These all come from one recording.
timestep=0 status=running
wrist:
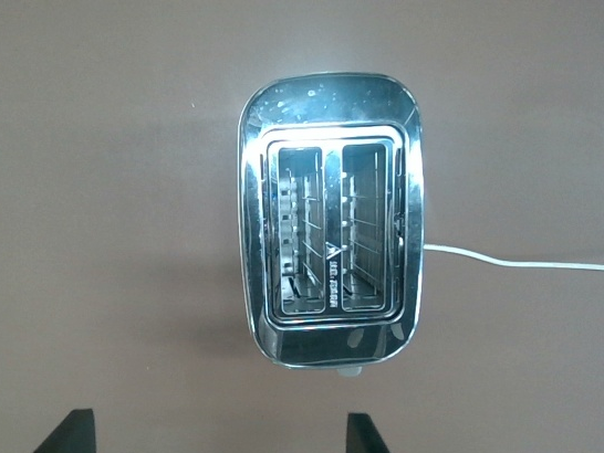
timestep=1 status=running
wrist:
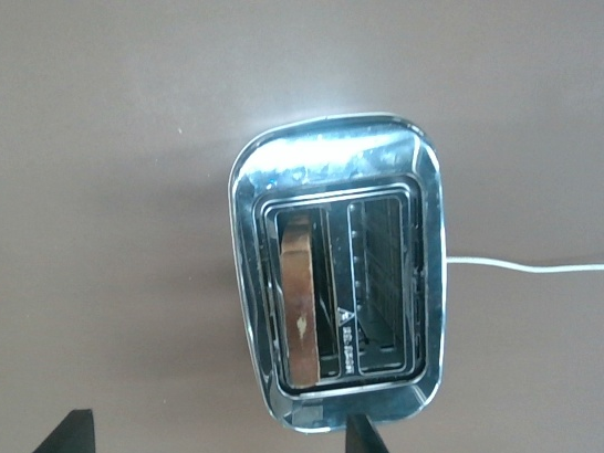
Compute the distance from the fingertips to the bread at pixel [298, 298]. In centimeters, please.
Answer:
About 12.5cm
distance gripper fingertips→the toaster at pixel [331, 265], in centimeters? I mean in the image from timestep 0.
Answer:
About 22.1cm
